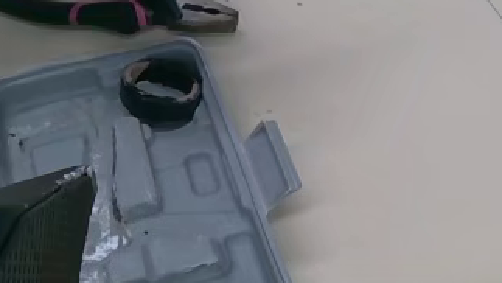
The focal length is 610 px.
Operator: Could you tell me the width of the black tape roll? (Unit: inches)
Robot: 1.6 in
Operator: How much distance separates the camera from the black tape roll? (Unit: inches)
Robot: 13.0 in
Operator: distance from the pliers at (122, 14) to the black tape roll at (173, 73)? (Unit: inches)
Robot: 2.2 in
